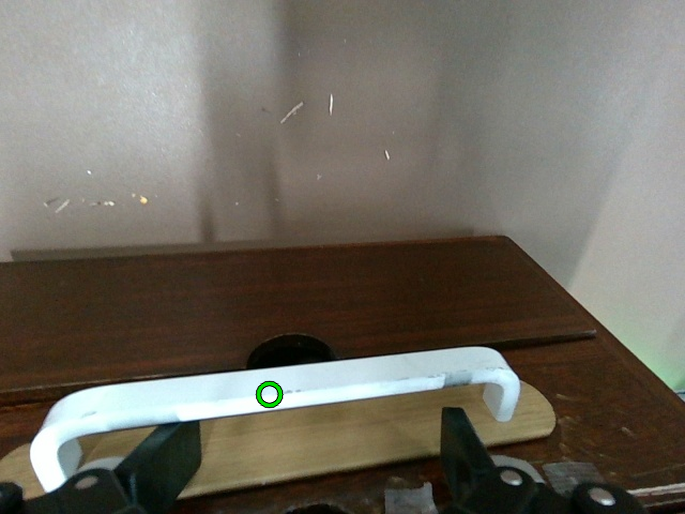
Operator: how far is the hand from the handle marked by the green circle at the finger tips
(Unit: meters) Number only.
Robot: 0.040
